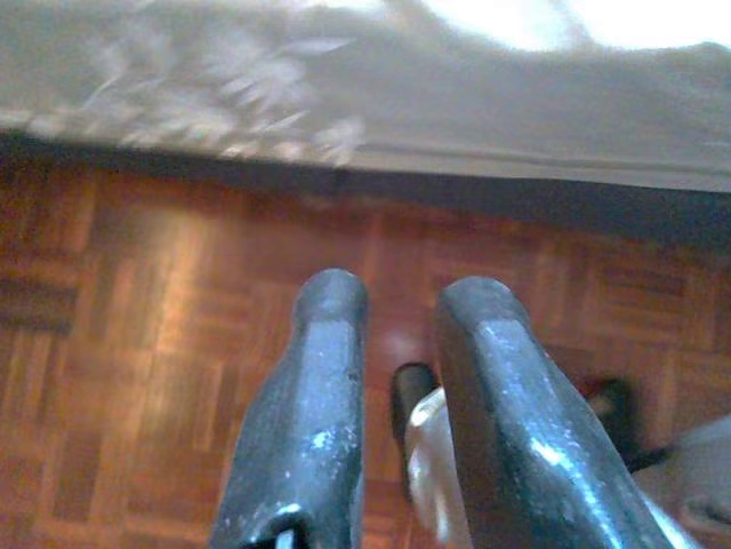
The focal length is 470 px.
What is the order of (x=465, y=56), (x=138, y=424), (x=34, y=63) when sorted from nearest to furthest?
1. (x=465, y=56)
2. (x=34, y=63)
3. (x=138, y=424)

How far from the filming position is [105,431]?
657mm

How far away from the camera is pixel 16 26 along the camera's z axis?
1.044 feet

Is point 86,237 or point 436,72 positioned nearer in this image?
point 436,72

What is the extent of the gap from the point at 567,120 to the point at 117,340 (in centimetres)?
64.9

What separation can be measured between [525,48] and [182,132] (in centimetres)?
31.0

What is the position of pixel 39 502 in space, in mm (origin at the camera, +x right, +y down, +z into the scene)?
(-468, 323, 649)

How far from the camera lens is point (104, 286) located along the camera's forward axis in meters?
0.677

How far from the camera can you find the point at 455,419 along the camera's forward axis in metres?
0.084

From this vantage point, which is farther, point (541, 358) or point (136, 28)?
point (136, 28)

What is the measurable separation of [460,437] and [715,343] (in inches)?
30.41

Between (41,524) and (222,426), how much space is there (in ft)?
0.940

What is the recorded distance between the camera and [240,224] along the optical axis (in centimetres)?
68.1

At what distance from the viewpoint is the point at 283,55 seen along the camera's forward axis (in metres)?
0.321

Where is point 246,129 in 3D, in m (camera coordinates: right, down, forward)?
(-0.110, -0.132, 0.414)

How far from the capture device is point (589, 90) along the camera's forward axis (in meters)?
0.304

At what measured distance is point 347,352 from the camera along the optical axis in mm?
68

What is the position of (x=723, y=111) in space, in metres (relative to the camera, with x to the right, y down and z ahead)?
(0.239, -0.110, 0.303)

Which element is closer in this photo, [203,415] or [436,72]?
[436,72]

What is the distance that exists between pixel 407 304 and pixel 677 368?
0.408m

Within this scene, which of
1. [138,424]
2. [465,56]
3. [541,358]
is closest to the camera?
[541,358]

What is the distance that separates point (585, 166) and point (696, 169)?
84mm

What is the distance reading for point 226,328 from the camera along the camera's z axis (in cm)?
66.9
